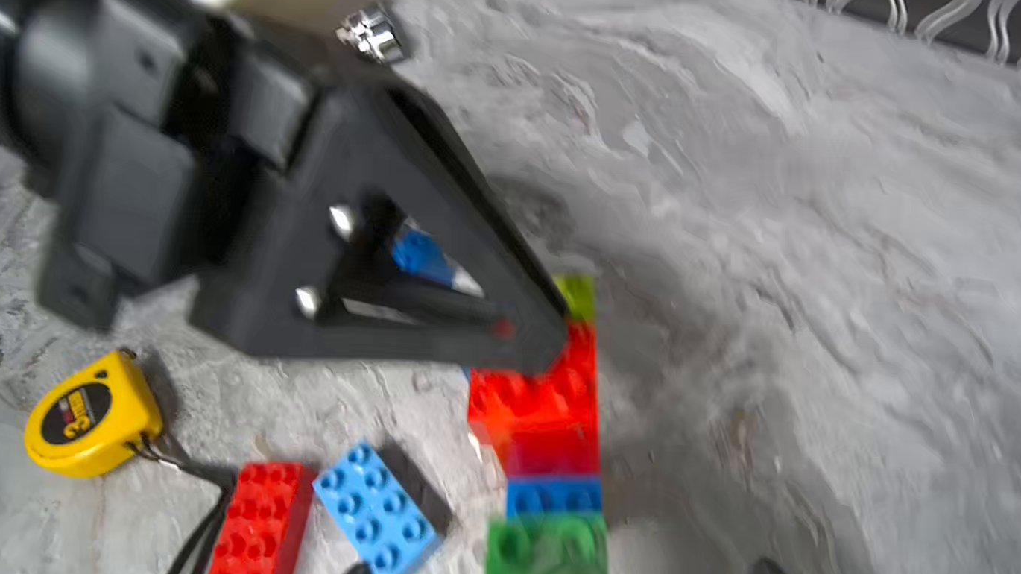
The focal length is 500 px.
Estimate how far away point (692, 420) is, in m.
0.275
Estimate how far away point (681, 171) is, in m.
0.366
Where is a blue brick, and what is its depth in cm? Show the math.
Position in the image: (371, 507)
Edges: (338, 463), (415, 569)
Size in the image = √((415 − 338)² + (569 − 463)²) = 131 px
Physical size ≈ 6.4 cm
Depth = focal length × physical size / size in the image = 500 × 6.4 / 131 = 24.4 cm
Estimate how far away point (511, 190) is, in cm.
36.9
